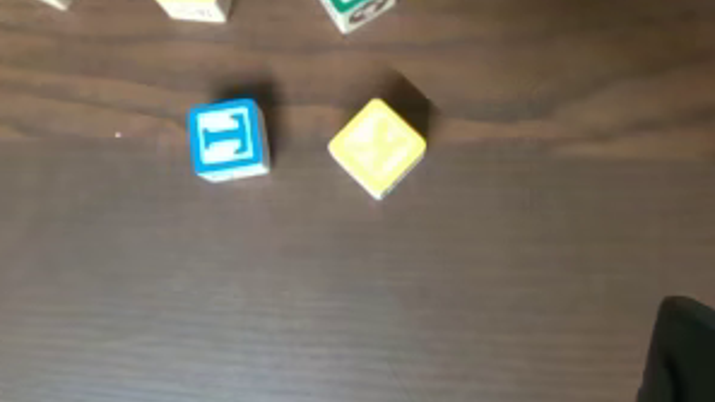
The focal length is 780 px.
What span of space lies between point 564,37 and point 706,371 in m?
0.294

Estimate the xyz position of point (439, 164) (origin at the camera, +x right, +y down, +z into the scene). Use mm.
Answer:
(35, -17, 363)

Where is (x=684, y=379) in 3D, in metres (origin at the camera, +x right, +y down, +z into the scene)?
(0.036, 0.020, 0.098)

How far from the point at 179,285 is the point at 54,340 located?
0.066 m

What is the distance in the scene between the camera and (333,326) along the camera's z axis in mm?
358

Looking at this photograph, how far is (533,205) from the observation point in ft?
1.182

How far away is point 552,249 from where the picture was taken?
358mm

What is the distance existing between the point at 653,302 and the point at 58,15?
0.999 feet

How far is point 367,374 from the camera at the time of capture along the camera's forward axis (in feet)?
1.169

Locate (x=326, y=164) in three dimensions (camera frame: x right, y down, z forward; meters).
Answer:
(-0.015, -0.017, 0.365)

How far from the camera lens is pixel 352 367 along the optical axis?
1.170 ft

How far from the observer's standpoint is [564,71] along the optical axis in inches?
14.38

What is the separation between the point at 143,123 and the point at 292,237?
0.091 meters

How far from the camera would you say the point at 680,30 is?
1.199ft

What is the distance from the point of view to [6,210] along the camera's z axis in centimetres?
36.7

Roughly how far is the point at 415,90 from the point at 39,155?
18.5 centimetres

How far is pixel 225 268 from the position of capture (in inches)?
14.25
